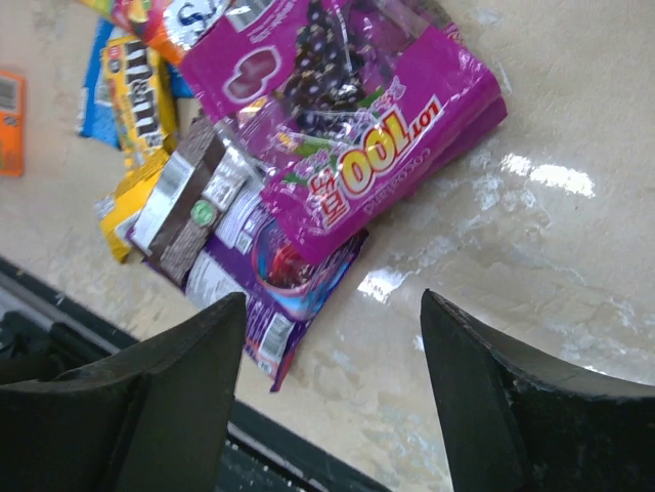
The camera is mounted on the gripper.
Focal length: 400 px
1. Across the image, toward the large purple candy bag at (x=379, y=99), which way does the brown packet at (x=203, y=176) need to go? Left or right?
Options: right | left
right
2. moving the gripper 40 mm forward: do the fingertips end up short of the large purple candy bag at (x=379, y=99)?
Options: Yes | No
Yes
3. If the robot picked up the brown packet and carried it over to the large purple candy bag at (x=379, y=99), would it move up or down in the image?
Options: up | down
up
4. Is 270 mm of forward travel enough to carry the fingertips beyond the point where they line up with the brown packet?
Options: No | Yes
Yes
